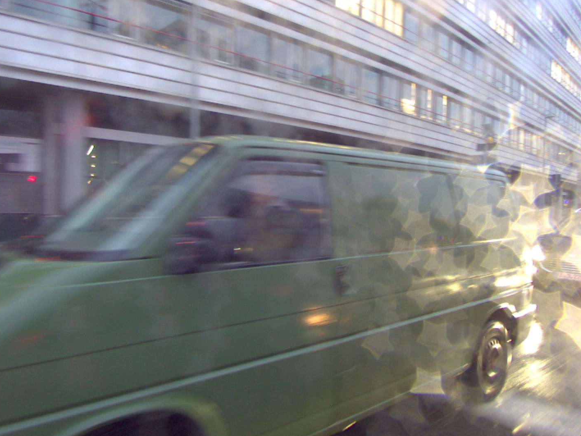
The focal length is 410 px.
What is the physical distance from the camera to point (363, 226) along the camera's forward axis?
232 cm

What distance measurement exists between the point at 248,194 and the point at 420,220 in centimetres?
133

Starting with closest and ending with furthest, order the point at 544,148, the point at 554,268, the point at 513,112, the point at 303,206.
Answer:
1. the point at 303,206
2. the point at 554,268
3. the point at 513,112
4. the point at 544,148

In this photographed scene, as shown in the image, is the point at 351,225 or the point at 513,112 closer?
the point at 351,225

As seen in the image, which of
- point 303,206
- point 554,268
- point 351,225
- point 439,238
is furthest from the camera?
point 554,268

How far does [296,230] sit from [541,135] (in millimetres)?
36092

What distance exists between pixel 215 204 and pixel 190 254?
174cm

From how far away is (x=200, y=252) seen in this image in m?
3.32

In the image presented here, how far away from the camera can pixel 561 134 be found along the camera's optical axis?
35109 millimetres

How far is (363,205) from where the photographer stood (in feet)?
7.77

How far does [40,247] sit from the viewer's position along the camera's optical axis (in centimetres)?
188

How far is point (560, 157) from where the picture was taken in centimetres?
3618

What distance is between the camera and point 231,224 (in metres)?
1.85

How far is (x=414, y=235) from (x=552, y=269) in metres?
6.37

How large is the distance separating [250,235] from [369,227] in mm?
742

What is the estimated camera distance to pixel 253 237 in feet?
8.30

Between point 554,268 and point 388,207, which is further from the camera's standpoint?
point 554,268

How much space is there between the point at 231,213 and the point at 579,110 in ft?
160

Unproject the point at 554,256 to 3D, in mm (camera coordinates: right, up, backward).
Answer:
(4884, -692, -7609)

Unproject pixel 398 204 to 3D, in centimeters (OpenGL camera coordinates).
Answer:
(68, 8, -260)

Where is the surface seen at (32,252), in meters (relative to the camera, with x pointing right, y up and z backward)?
(-1.19, -0.15, -1.86)

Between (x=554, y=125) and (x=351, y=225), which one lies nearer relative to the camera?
(x=351, y=225)

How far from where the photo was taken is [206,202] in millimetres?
1745
